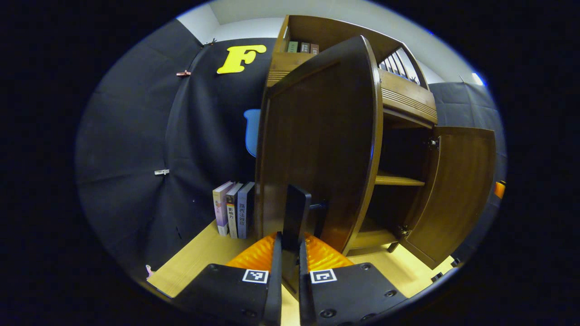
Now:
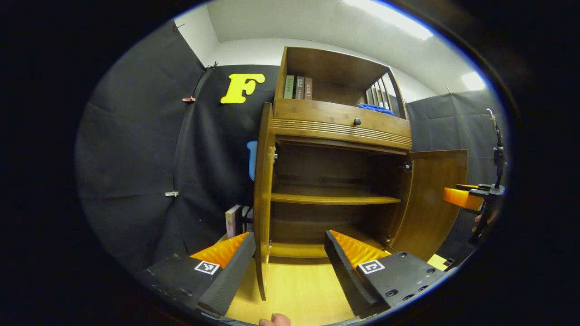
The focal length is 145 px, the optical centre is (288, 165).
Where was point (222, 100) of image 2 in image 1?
[218, 71]
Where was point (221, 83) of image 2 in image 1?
[218, 56]
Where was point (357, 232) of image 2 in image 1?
[366, 220]
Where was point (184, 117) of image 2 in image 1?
[178, 90]
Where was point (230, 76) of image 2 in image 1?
[228, 49]
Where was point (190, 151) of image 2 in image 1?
[182, 125]
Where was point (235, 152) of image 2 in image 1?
[231, 123]
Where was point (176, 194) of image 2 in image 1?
[167, 172]
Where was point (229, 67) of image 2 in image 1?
[228, 42]
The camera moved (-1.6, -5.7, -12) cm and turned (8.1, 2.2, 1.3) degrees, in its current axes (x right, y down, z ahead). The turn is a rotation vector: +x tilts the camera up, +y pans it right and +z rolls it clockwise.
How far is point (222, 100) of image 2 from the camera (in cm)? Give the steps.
Match in image 1: (218, 71)
Lens distortion: too large to triangulate
Estimated depth ≈ 84.1 cm
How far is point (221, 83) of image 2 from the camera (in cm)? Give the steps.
Match in image 1: (218, 56)
Lens distortion: too large to triangulate
Estimated depth ≈ 83.8 cm
